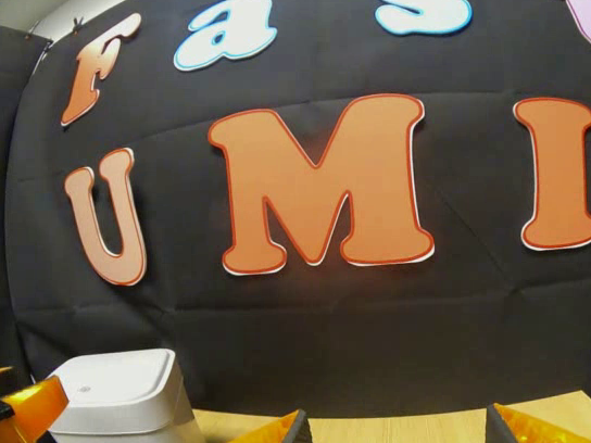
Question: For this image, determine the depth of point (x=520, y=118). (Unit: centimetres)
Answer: Approx. 47 centimetres

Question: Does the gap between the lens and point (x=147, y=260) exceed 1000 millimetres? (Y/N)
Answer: N

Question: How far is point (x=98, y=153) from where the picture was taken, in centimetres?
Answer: Approx. 66 centimetres

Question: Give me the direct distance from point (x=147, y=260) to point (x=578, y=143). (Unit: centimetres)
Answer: Approx. 83 centimetres

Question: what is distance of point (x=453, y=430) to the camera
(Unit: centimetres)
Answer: Approx. 47 centimetres

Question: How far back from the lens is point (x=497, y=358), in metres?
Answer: Approx. 0.51 metres

